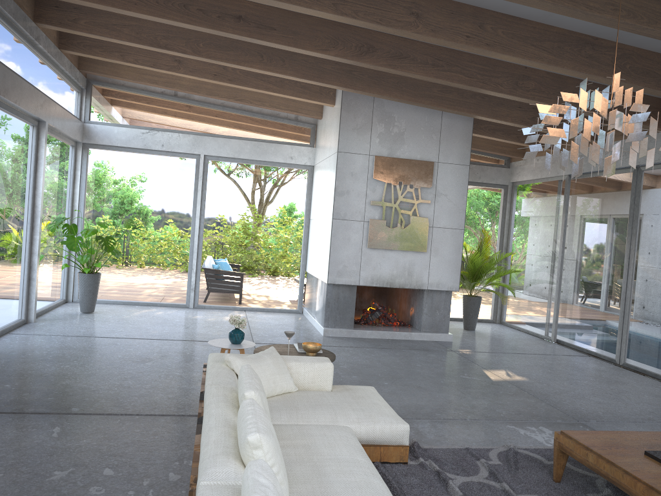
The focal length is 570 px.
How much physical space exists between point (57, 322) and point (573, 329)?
764 cm

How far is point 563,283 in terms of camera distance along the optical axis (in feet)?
30.7

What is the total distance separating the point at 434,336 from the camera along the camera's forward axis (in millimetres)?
8656

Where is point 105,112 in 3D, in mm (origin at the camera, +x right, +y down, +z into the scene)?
(-3792, -2290, 9649)

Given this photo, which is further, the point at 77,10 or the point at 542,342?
the point at 542,342

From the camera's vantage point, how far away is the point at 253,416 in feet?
8.60

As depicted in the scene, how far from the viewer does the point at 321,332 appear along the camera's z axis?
845 cm

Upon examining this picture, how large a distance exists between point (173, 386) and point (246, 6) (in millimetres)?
4027

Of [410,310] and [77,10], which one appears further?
[410,310]

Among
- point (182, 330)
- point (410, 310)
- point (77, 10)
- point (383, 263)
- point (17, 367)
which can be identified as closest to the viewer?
point (17, 367)

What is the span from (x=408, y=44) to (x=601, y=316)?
16.0 feet

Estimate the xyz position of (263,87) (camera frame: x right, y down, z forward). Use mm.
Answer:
(-989, -2375, 8477)

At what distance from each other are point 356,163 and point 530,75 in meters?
2.63

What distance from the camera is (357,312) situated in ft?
33.9

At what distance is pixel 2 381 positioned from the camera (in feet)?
16.4

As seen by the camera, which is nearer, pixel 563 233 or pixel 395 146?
pixel 395 146

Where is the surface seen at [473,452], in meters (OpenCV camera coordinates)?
(1.03, 1.48, 4.14)

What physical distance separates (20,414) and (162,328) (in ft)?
12.1

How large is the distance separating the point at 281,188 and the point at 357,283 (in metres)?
2.76

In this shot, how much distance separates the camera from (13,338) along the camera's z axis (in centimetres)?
665

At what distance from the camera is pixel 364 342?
8087 mm

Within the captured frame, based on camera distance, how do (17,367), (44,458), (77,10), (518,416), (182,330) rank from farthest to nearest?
(182,330), (77,10), (17,367), (518,416), (44,458)

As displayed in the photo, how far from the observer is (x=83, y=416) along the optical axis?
430 cm
